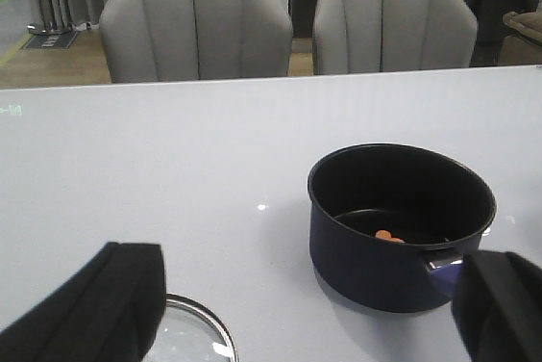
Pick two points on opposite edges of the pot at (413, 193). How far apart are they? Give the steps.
Actual size: about 16.9 cm
Edge pixels: (350, 298), (424, 149)
Apparent size = sqrt((424 - 350)^2 + (298 - 149)^2) = 166 px
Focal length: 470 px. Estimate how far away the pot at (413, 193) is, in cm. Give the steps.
Depth = focal length * actual size / apparent size = 470 * 16.9 / 166 = 47.8 cm
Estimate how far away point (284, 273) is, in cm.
45.8
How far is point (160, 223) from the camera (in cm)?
51.7
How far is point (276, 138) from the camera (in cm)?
70.1
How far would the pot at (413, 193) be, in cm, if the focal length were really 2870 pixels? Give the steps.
Depth = focal length * actual size / apparent size = 2870 * 16.9 / 166 = 292.2 cm
